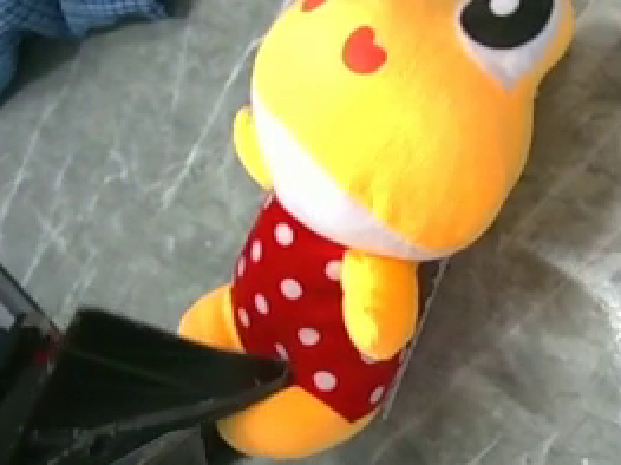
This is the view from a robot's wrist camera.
[INFO] the spot at pixel <426, 10> observed depth: 29.7 cm
[INFO] 3D dist the spot at pixel <64, 34> to the spot at pixel <593, 31>: 35.5 cm
[INFO] which farther the spot at pixel <454, 79> vs the spot at pixel <168, 50>: The spot at pixel <168, 50>
[INFO] lens-to-spot at pixel <419, 128> distance: 28.7 cm
[INFO] the spot at pixel <350, 95> camera range: 29.4 cm
[INFO] foreground pick, the spot at pixel <64, 34> vs the spot at pixel <593, 31>: The spot at pixel <593, 31>
[INFO] measured distance the spot at pixel <350, 95> to the spot at pixel <454, 79>: 3.2 cm
